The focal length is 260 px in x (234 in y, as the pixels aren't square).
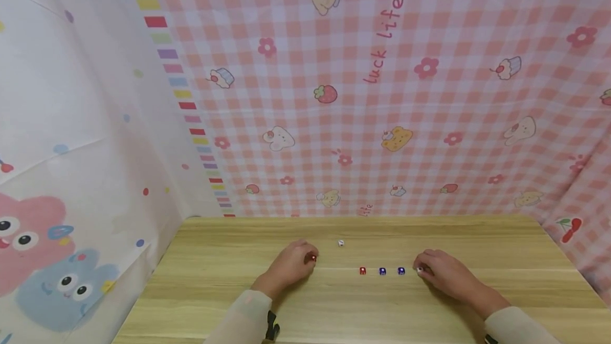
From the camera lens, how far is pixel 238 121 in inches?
22.32

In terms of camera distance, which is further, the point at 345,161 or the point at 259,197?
the point at 259,197

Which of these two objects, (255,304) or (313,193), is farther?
(313,193)

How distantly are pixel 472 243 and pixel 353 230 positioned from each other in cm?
30.0

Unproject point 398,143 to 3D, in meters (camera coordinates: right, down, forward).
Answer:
(0.206, -0.069, 0.574)

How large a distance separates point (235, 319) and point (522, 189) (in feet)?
2.38

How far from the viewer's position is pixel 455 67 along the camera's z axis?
0.45 meters

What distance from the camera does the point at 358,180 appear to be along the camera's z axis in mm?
659

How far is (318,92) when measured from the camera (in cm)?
50.3

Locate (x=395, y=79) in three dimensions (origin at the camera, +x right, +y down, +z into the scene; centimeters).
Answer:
(16.5, -19.0, 48.0)

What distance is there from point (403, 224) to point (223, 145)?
0.53m

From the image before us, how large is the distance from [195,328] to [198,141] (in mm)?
449

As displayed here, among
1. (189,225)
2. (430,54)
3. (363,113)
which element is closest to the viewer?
(430,54)

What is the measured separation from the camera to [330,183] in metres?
0.68

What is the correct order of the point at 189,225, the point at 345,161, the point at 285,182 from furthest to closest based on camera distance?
the point at 189,225, the point at 285,182, the point at 345,161

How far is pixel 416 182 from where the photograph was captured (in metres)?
0.65

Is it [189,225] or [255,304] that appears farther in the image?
[189,225]

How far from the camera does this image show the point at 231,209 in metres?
0.78

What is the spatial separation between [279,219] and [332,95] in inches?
17.46

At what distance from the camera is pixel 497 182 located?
2.035 feet

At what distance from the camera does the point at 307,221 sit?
76.5cm

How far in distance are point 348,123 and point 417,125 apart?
0.470 feet

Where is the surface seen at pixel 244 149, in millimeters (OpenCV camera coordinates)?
(-143, -59, 620)
